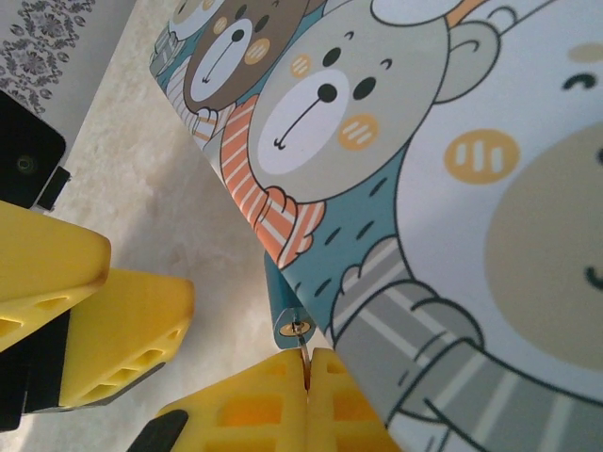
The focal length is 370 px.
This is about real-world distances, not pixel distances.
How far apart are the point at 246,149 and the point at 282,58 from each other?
0.022 meters

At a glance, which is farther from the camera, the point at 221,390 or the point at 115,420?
the point at 115,420

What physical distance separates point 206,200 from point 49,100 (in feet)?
1.513

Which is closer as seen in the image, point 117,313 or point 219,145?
point 219,145

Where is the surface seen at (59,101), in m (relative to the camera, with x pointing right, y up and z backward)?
(-0.354, 0.189, -0.537)

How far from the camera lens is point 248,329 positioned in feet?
0.552

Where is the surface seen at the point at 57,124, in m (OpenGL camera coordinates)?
(-0.359, 0.155, -0.539)

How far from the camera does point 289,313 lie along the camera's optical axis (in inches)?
3.67

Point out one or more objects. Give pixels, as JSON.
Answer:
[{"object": "key", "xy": [302, 345]}]

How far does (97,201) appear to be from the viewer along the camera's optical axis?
356 mm

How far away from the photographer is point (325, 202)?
0.198 ft

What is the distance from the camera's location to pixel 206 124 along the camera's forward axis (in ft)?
0.312

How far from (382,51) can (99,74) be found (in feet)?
2.084

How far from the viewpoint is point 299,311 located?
0.302 feet

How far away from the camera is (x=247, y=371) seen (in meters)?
0.079

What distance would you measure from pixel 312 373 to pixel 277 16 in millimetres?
83

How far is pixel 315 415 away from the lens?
0.062m
